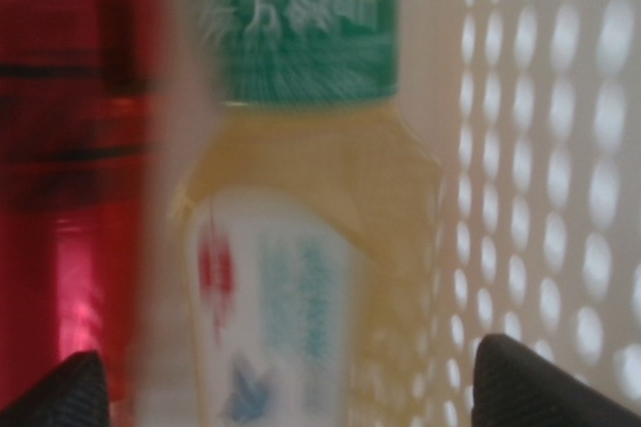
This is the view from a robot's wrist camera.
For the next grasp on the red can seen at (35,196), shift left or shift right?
Left
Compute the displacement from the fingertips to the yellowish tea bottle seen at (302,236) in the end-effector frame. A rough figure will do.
Right by 0 centimeters, then up by 1 centimeter, then forward by 7 centimeters
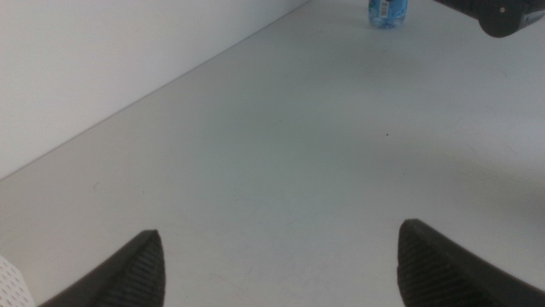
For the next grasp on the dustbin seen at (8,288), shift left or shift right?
Left
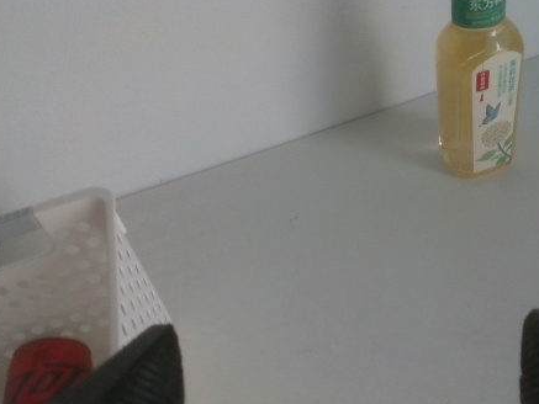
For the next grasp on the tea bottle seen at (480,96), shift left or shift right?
Right
